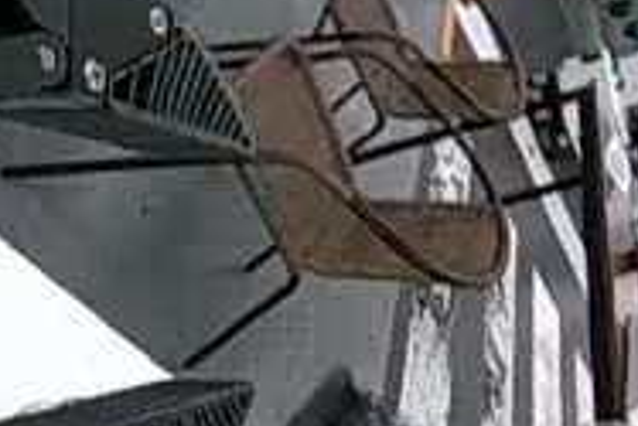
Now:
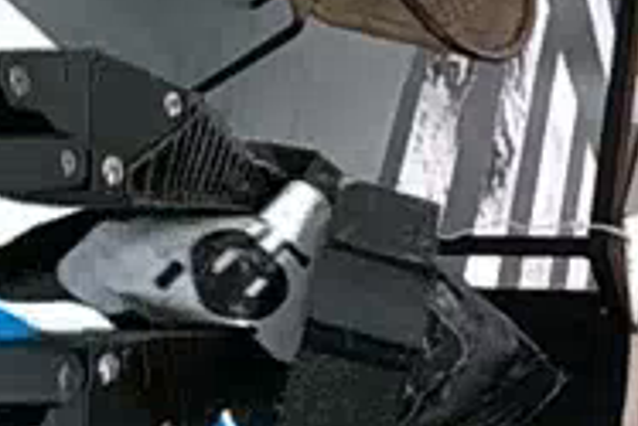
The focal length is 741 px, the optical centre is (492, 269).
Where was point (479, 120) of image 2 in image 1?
[469, 344]
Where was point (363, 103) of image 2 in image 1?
[357, 344]
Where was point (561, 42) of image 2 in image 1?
[533, 260]
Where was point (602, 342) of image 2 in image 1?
out of view
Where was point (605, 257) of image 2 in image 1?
out of view
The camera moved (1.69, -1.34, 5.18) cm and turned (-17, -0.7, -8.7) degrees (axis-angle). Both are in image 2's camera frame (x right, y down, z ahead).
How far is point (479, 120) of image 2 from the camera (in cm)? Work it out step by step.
Same point in image 1: (469, 344)
Lens distortion: small
Without the rotation = (469, 344) rotated by (17, 0.7, 8.7) degrees = (484, 119)
Parallax in x = 484 - 479 = 5 px, too small to triangulate
Depth ≈ 337.4 cm
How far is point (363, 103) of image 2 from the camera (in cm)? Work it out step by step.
Same point in image 1: (357, 344)
Lens distortion: small
Without the rotation = (357, 344) rotated by (17, 0.7, 8.7) degrees = (371, 102)
Parallax in x = 371 - 363 = 8 px, too small to triangulate
Depth ≈ 238.7 cm
